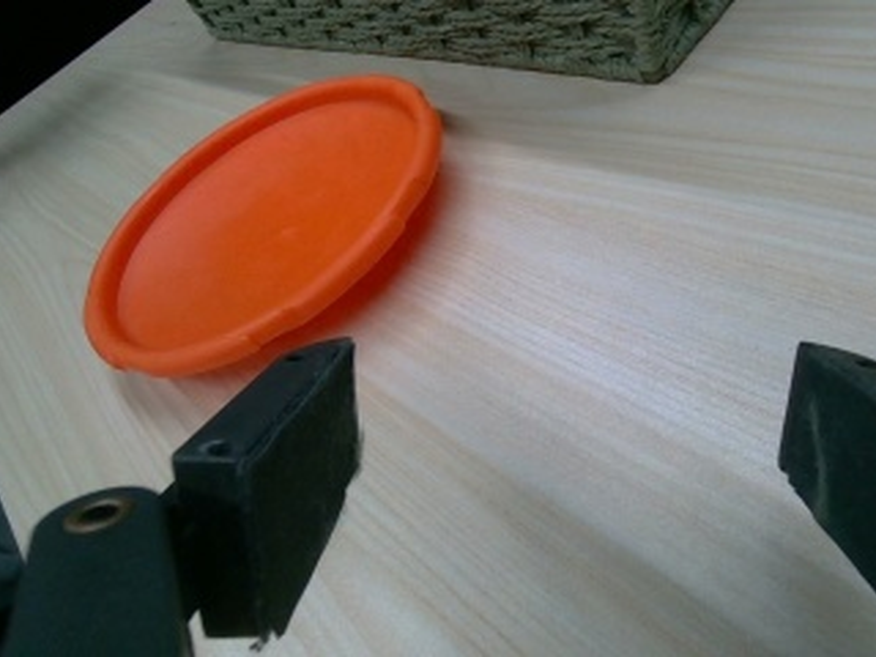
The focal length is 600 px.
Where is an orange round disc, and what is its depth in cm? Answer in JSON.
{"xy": [266, 220], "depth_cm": 24.2}
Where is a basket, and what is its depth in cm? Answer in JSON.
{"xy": [614, 39], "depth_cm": 20.6}
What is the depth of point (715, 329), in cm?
14.6
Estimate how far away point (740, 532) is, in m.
0.12
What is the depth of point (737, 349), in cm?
14.1
